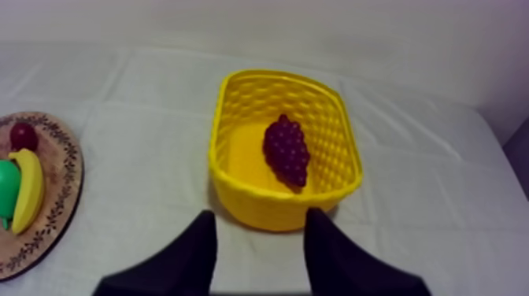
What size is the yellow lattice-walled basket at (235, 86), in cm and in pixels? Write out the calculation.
Real size: about 18.1 cm
Opposite edges: (209, 142), (361, 162)
Apparent size = sqrt((361 - 209)^2 + (162 - 142)^2) = 153 px
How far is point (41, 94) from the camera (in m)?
0.458
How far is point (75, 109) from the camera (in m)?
0.454
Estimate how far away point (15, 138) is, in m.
0.349
